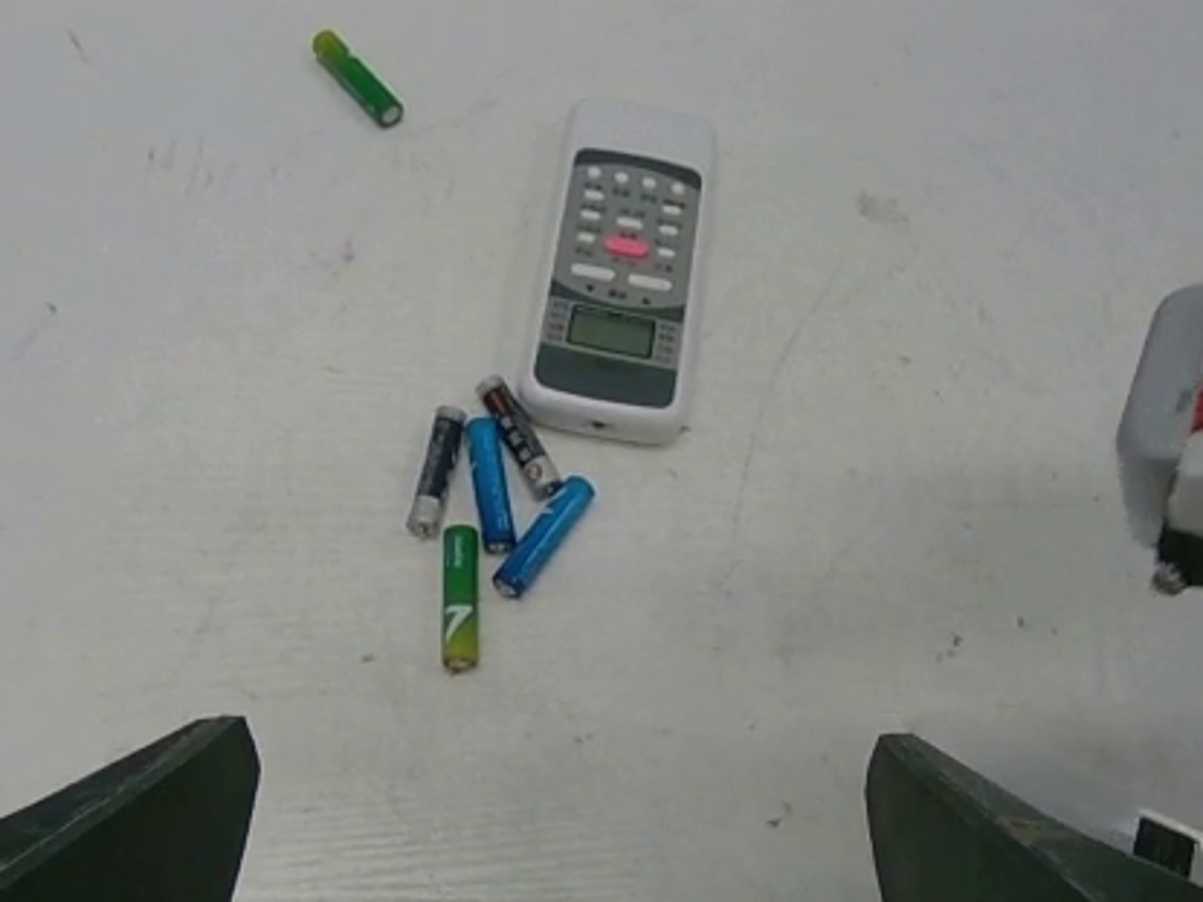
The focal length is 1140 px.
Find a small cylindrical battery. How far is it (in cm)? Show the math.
Position in the image: (447, 421)
Edges: (420, 537), (453, 408)
Size in pixels = sqrt((453 - 420)**2 + (537 - 408)**2) = 133 px
Real size ~ 4.3 cm
Depth = focal length * real size / size in pixels = 1140 * 4.3 / 133 = 36.9 cm
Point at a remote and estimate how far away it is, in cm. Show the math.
Position in the image: (610, 375)
Edges: (548, 258), (699, 285)
Size in pixels = sqrt((699 - 548)**2 + (285 - 258)**2) = 153 px
Real size ~ 5.0 cm
Depth = focal length * real size / size in pixels = 1140 * 5.0 / 153 = 37.3 cm
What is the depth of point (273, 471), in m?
0.347
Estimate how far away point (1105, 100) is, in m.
0.454
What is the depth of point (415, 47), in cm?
42.1
